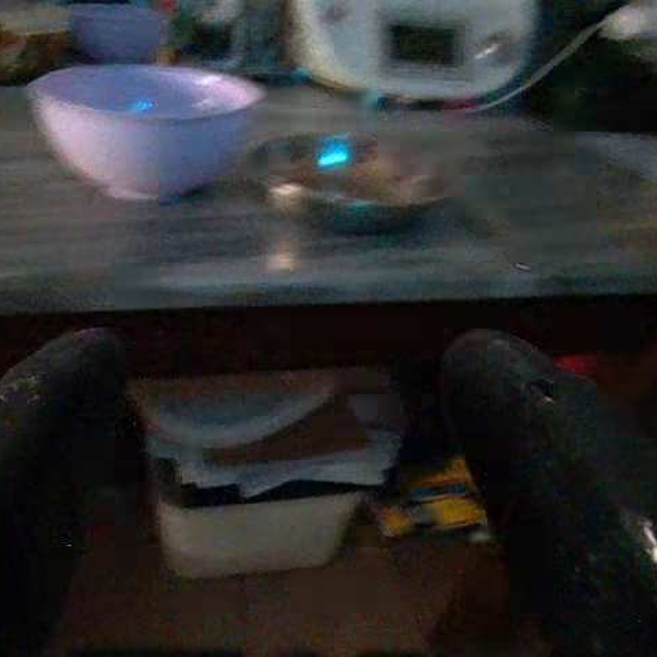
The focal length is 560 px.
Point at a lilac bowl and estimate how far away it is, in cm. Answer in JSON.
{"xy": [147, 130], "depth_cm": 30.2}
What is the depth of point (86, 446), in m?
0.079
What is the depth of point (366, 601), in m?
0.837
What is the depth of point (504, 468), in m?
0.076
